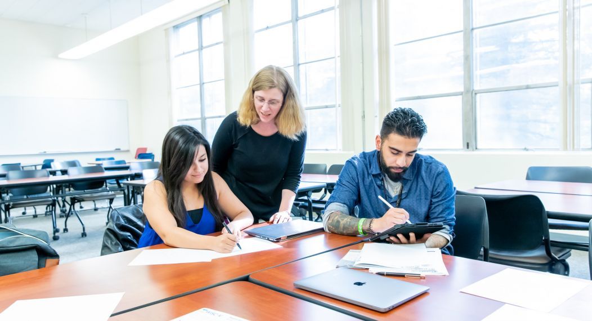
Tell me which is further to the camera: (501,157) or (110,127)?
(110,127)

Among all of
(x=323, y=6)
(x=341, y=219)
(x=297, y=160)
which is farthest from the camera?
(x=323, y=6)

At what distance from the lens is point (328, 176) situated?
4.50 metres

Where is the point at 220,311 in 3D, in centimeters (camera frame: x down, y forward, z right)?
(34, 94, -17)

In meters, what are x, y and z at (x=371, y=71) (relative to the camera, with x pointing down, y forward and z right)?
(-1.17, 5.47, 0.98)

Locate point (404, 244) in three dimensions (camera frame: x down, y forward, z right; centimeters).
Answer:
(30, 151, 39)

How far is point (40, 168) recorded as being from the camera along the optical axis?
9180 mm

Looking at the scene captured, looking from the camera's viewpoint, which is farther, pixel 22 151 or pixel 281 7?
pixel 22 151

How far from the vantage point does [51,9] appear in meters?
8.31

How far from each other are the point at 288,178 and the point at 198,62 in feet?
23.7

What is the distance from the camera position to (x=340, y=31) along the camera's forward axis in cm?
578

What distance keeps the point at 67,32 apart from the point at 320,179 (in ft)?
27.3

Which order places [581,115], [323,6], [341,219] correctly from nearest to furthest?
[341,219], [581,115], [323,6]

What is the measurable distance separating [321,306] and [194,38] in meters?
8.81

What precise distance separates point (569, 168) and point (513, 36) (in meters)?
1.87

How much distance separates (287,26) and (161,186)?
560cm

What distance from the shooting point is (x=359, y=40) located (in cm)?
554

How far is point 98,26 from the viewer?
966 centimetres

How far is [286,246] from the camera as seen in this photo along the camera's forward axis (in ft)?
5.14

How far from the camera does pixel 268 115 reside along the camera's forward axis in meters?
2.01

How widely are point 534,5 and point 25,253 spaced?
193 inches

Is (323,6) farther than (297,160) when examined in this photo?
Yes

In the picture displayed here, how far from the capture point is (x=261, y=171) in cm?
219
